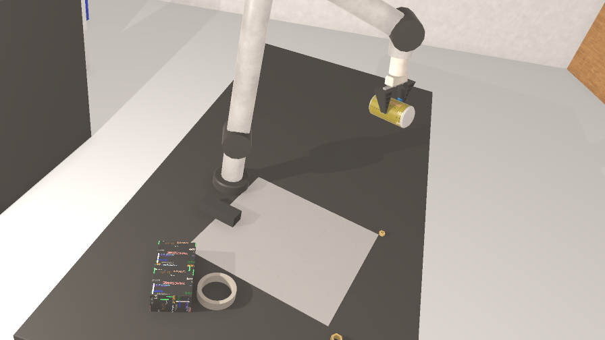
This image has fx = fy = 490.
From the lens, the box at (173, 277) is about 114 cm away.
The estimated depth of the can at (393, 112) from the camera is 138 cm.
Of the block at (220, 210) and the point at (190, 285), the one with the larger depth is the block at (220, 210).
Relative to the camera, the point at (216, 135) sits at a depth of 173 cm.
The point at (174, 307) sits 113 cm from the camera.
